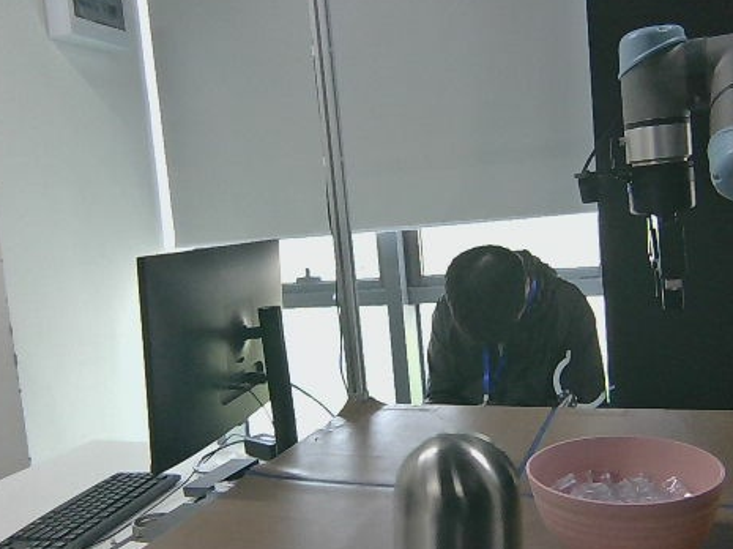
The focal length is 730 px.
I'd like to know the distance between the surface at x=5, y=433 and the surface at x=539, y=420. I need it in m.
About 1.83 meters, straight-line.
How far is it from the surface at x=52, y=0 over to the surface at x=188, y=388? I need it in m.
Roughly 1.99 meters.
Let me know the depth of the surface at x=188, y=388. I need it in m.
1.17 meters or so.
